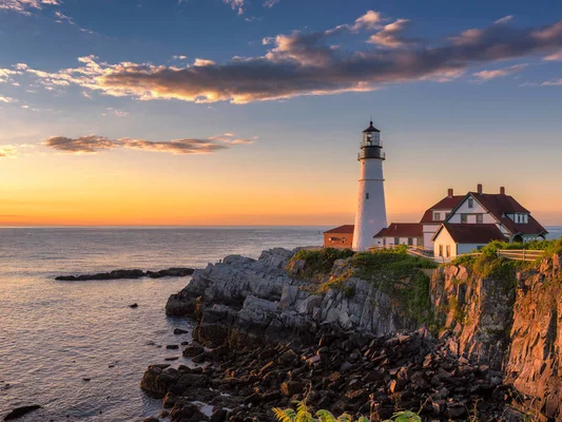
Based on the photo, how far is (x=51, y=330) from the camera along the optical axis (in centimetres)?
3788

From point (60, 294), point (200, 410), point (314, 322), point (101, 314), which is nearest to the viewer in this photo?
point (200, 410)

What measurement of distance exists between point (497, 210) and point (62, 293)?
4902 centimetres

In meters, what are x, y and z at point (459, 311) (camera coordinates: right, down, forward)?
(10.38, 5.87, 26.61)

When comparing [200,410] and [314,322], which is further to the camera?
[314,322]

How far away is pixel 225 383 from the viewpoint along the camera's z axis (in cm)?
2486

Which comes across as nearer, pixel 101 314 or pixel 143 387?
pixel 143 387

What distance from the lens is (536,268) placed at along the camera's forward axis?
23.6 meters

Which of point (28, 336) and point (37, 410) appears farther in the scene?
point (28, 336)

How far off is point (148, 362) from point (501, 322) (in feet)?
70.5

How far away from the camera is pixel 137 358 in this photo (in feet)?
101

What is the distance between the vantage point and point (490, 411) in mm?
19219

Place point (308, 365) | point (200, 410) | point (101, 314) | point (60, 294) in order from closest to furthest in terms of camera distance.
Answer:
point (200, 410) → point (308, 365) → point (101, 314) → point (60, 294)

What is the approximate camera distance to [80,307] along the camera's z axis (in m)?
47.2

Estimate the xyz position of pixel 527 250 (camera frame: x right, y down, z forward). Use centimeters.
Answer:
(1343, 216, 2485)

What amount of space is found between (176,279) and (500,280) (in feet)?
168

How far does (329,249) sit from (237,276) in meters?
9.96

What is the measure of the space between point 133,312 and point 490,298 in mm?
32840

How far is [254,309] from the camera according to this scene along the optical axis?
33.0m

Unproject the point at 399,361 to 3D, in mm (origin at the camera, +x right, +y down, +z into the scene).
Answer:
(6495, 8267, 25166)

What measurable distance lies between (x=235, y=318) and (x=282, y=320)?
13.8 feet

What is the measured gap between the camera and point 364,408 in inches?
794

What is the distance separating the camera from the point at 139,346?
33.4 meters
